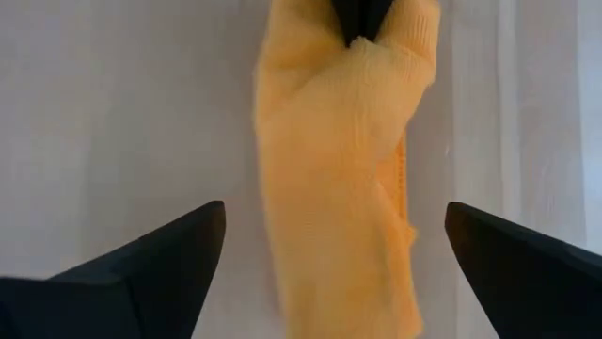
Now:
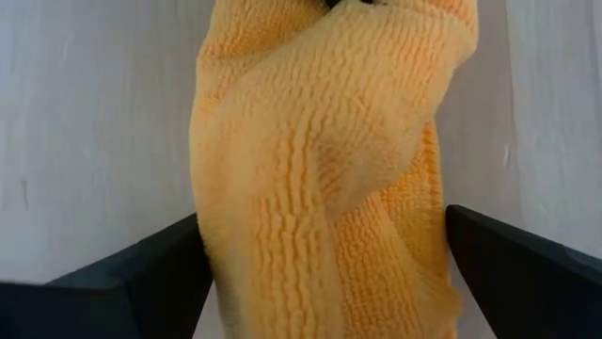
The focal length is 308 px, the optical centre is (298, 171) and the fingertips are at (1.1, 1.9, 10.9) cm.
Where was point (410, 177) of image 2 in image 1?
[391, 161]
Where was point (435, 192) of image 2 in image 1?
[401, 174]
